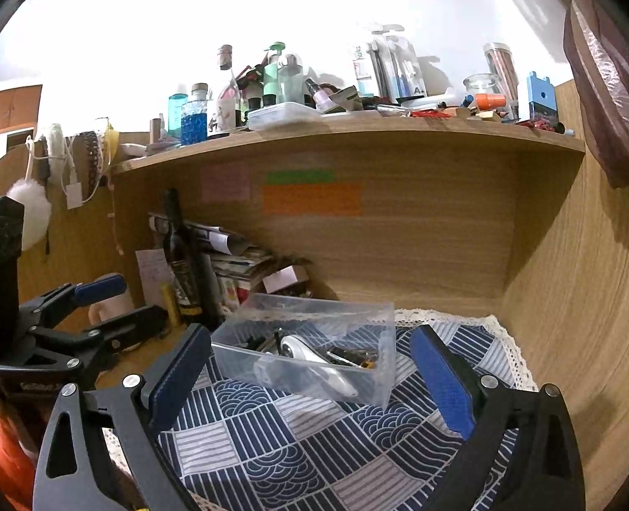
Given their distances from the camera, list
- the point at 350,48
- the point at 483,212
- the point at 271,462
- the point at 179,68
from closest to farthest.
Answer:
the point at 271,462 < the point at 350,48 < the point at 483,212 < the point at 179,68

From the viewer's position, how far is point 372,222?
0.474 meters

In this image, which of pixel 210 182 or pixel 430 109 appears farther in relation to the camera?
pixel 210 182

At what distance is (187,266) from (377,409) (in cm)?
38.4

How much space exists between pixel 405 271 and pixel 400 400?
259 millimetres

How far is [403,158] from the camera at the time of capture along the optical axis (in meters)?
0.415

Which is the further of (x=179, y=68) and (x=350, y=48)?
(x=179, y=68)

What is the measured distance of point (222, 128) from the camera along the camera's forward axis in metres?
0.312

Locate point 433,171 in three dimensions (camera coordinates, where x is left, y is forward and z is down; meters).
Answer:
(-0.213, 0.406, -0.150)

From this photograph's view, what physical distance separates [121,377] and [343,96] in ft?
1.771

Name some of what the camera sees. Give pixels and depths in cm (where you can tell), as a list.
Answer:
- wooden side wall (577, 298)
- dark wine bottle (183, 269): 41.5 cm
- clear plastic box (374, 382)
- blue patterned cloth (283, 444): 24.1 cm

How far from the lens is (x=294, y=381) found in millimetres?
306

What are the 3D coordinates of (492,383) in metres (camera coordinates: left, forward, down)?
(-0.060, 0.062, 0.042)

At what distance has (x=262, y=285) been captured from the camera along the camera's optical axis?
0.520 m

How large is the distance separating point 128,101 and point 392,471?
3.636 feet

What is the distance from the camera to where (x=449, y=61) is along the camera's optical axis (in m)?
0.333

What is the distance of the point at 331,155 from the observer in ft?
1.490

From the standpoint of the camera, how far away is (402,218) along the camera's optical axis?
0.454m
